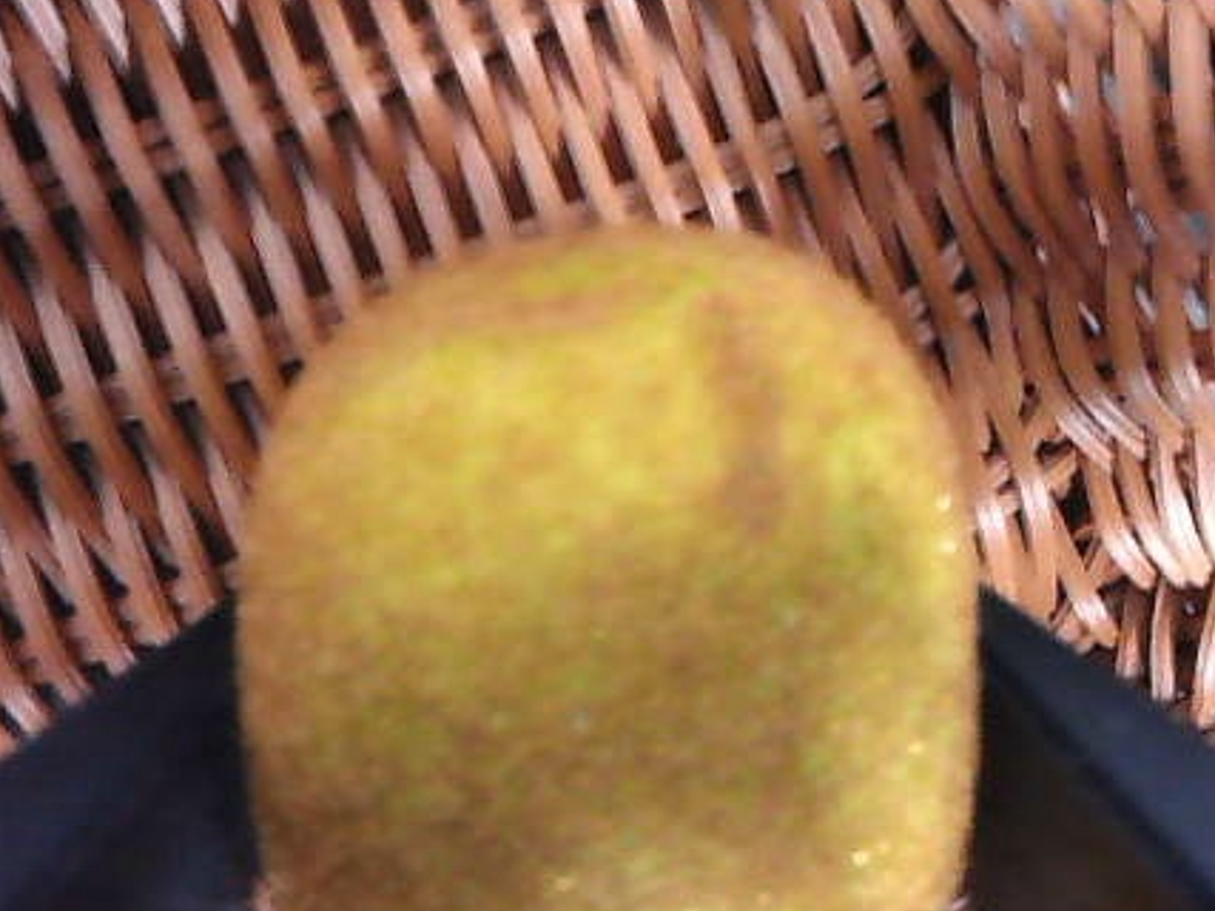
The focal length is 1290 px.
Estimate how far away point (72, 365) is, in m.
0.13
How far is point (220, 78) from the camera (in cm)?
12.2
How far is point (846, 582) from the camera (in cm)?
8.2
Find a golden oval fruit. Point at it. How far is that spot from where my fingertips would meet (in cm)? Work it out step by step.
Where the fingertips would meet: at (621, 590), depth ≈ 12.3 cm
Golden oval fruit: at (604, 596), depth ≈ 7.8 cm
Forward = object depth − fingertip depth = 7.8 − 12.3 = -4.5 cm
Right of the fingertips ≈ -0.1 cm
Down from the fingertips ≈ -1.0 cm
Straight-line distance = √(forward² + right² + down²) = √((-4.5)² + (-0.1)² + (-1.0)²) = 4.6 cm
